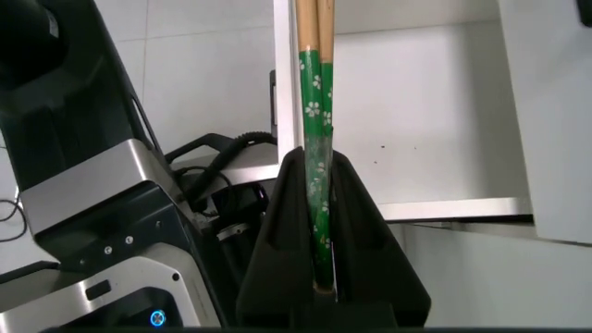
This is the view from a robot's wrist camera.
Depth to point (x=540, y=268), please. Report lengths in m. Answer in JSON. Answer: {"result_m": 0.273}
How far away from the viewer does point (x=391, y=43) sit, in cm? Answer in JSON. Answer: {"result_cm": 50.5}
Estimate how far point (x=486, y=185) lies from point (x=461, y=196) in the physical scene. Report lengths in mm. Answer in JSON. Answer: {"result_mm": 42}
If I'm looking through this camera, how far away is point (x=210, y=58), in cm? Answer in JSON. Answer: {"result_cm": 97.2}
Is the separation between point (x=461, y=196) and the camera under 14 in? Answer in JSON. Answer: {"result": false}
